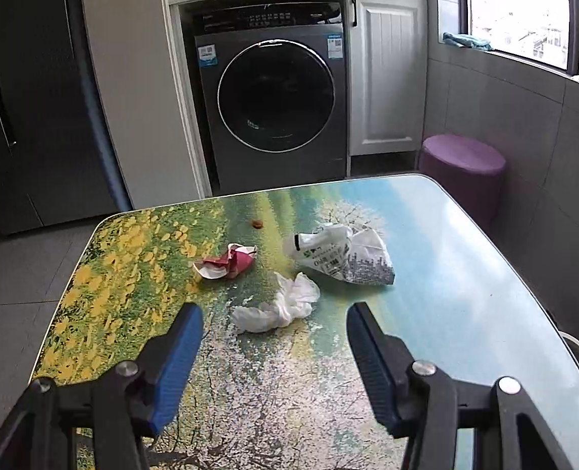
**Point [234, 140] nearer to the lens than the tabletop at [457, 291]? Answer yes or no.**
No.

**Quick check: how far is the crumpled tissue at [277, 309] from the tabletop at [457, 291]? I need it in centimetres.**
Approximately 20.0 cm.

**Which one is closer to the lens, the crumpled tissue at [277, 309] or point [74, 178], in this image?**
The crumpled tissue at [277, 309].

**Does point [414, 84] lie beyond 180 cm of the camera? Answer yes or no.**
No.

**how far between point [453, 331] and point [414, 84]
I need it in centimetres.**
Approximately 134.9 cm.

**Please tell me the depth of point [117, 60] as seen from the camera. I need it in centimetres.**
Approximately 89.1 cm.

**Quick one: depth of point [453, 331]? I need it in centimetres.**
Approximately 26.8 cm.

